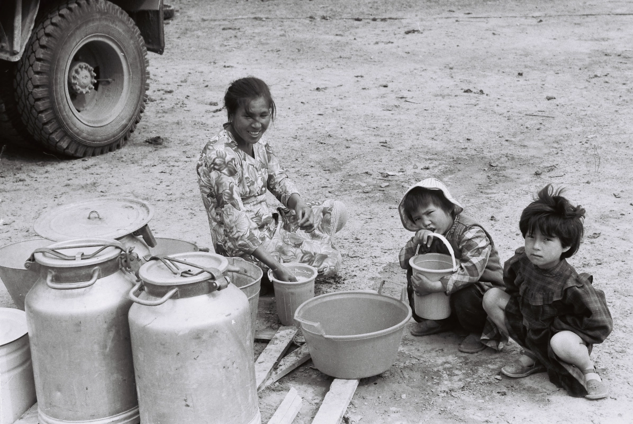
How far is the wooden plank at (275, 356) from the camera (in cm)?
298.8
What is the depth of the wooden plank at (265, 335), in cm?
327.1
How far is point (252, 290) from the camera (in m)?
3.092
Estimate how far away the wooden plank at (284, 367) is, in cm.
299.2
